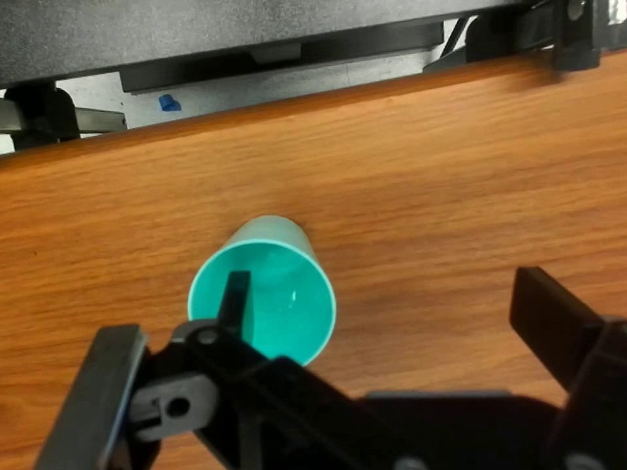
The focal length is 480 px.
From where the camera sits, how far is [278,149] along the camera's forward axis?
0.700 ft

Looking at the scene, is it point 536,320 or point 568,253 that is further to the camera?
point 568,253

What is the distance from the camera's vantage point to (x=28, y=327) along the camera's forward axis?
228 millimetres

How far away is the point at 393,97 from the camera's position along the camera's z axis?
0.210 meters

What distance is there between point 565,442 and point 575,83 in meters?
0.181

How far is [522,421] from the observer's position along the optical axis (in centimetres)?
9.0

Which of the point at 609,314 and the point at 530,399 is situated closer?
the point at 530,399

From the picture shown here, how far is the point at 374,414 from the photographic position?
82 mm

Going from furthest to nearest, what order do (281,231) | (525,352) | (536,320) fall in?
(525,352)
(281,231)
(536,320)

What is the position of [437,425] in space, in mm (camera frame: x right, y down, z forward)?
(23, 35, 88)

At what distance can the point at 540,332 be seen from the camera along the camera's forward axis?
147 mm

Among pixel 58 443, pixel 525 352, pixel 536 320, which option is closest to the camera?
pixel 58 443

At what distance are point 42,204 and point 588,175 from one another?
0.809ft

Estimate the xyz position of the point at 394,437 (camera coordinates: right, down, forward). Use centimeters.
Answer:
(1.3, 3.1, 7.5)

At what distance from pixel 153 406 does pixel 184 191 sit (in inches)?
4.94

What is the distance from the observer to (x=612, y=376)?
9.4cm

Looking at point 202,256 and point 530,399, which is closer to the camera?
point 530,399

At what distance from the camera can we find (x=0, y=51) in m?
0.206

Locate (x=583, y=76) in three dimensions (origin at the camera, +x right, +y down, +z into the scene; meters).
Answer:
(0.115, -0.068, 0.209)

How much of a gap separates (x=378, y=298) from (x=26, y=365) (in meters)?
0.176

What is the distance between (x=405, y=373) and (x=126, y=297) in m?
0.140

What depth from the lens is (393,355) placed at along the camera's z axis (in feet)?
0.766

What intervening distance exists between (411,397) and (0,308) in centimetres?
21.3
